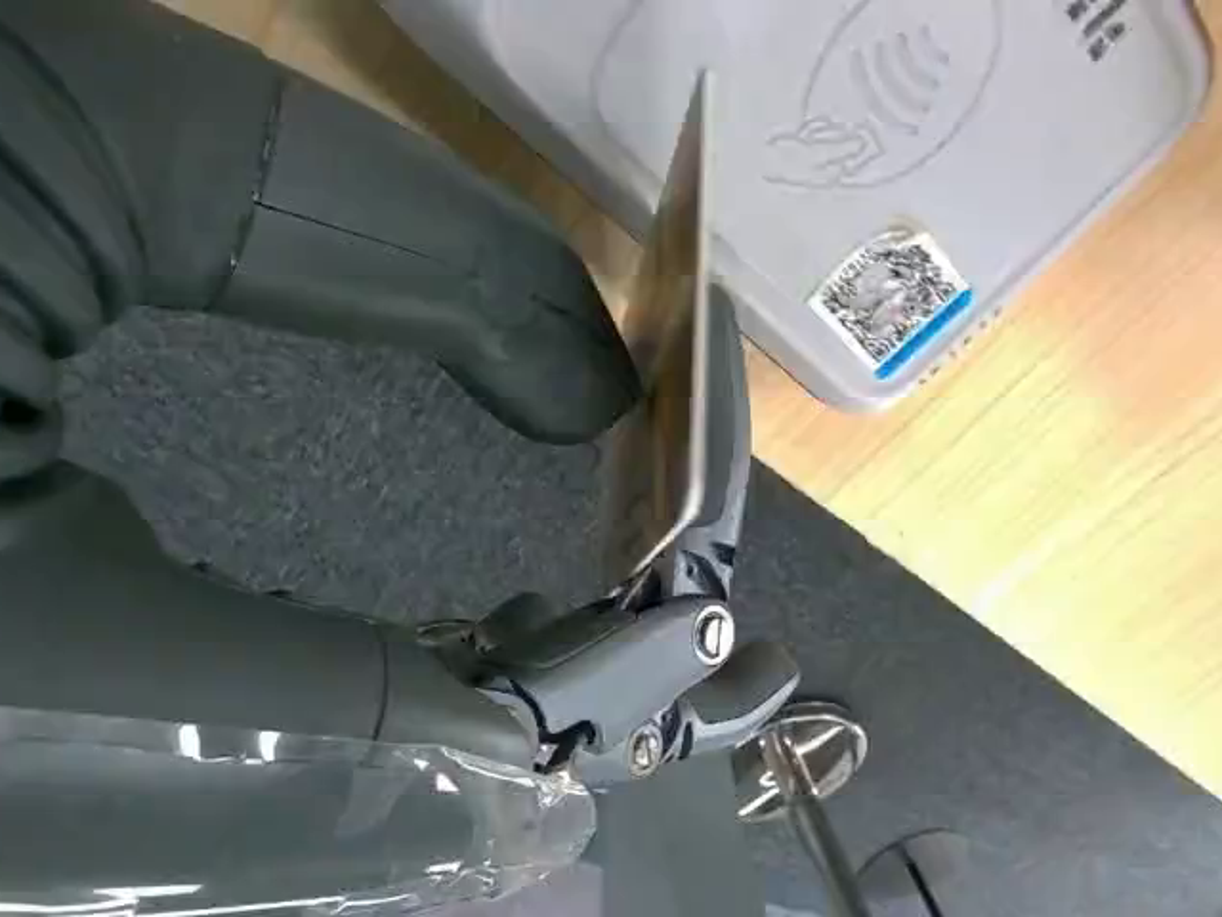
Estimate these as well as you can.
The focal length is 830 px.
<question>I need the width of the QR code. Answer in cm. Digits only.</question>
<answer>2.1</answer>
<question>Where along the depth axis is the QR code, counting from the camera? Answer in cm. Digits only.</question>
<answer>14.4</answer>
